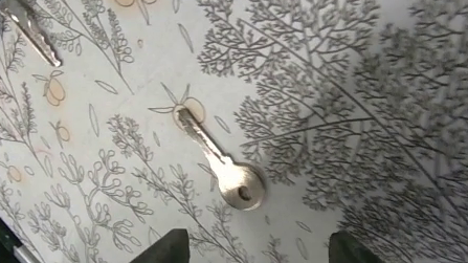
Tell me the sideways offset of the small key at pixel (239, 179) relative to the end effector. 7 mm left
find the forward offset of the small key at pixel (239, 179) from the fingertips along the tool axis about 25 mm
